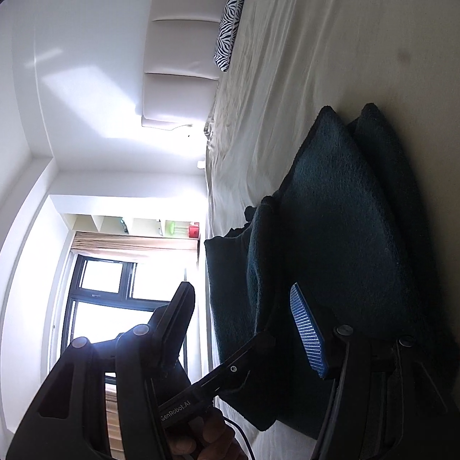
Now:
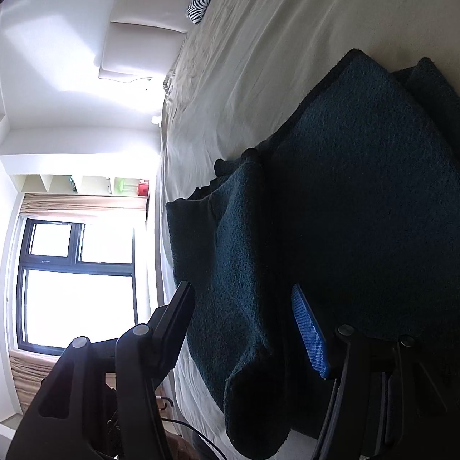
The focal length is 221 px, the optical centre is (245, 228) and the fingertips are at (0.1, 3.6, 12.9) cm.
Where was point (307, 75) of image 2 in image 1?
[301, 130]
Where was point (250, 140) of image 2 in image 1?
[269, 190]
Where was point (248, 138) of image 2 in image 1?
[268, 189]
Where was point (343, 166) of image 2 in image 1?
[319, 208]
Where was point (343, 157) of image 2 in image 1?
[319, 200]
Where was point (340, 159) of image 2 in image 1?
[317, 202]
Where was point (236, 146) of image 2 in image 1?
[261, 195]
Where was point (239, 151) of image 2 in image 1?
[261, 199]
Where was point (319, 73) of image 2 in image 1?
[306, 129]
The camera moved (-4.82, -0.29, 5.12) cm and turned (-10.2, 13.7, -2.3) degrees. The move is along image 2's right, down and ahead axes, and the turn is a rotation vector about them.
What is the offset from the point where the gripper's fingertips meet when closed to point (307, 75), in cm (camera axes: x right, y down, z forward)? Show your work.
Match in image 1: (301, 130)
Lens distortion: too large to triangulate
Estimated depth ~ 19.5 cm
Right of the camera ~ 6.8 cm
Down from the camera ~ -17.0 cm
From the fingertips = (right, down, depth) - fingertips = (6.8, -17.0, 19.5) - (0.1, 3.6, 12.9) = (6.7, -20.6, 6.6) cm
Would closing now pinch that exact spot? no
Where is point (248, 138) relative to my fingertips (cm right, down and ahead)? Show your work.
Match in image 1: (268, 189)
Lens distortion: small
Without the rotation = (268, 189) rotated by (10.2, -13.7, 2.3) degrees = (217, 146)
Shift in x = 217 - 248 = -31 px
Pixels from centre = 217 - 245 = -28 px
Depth = (focal length * move right - pixels from centre * move ahead) / shift = (221 * (-4.82) - (-28) * 5.12) / (-31) = (-1065.22 - (-143.36)) / (-31) = -921.86 / (-31) = 29.7 cm
Right of the camera ~ 0.4 cm
Down from the camera ~ -12.8 cm
From the fingertips = (right, down, depth) - fingertips = (0.4, -12.8, 29.7) - (0.1, 3.6, 12.9) = (0.3, -16.4, 16.8) cm
Would closing now pinch that exact spot? no
